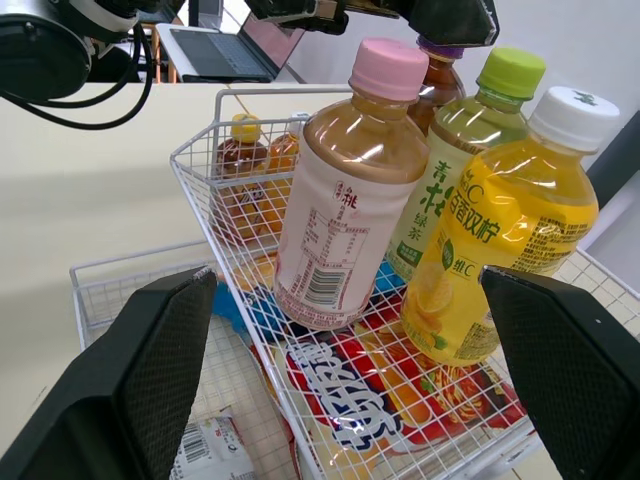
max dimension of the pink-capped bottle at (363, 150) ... 16 centimetres
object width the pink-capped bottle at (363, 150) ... 6 centimetres
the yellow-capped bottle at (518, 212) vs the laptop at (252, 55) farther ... The laptop
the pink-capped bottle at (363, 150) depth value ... 17 centimetres
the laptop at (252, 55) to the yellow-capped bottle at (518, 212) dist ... 113 centimetres
